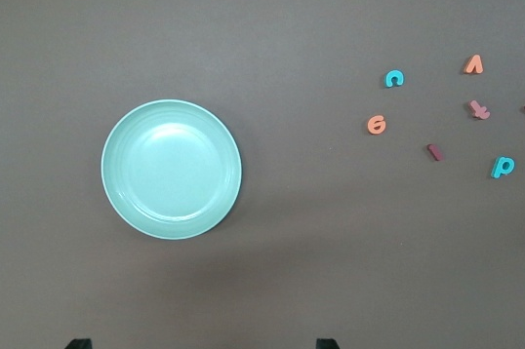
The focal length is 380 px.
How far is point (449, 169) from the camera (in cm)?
55.3
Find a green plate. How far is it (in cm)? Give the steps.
Location: (171, 163)
Edge pixels: (121, 119), (220, 218)
Span in the image = √((220 − 121)² + (218 − 119)²) = 140 px
Physical span ≈ 19.6 cm
Depth = focal length × physical span / span in the image = 380 × 19.6 / 140 = 53.2 cm
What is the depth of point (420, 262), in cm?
58.2
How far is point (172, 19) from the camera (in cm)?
51.3
